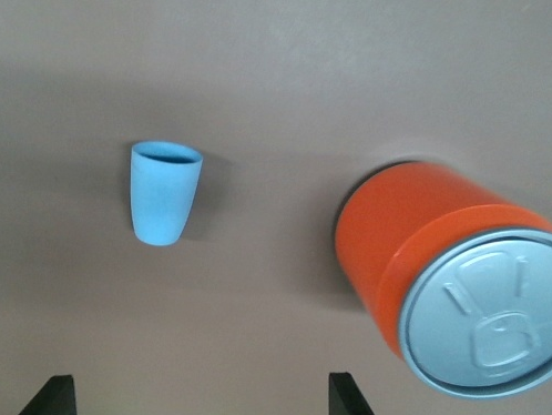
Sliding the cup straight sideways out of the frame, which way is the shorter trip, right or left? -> left
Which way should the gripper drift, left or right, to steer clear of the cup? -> right
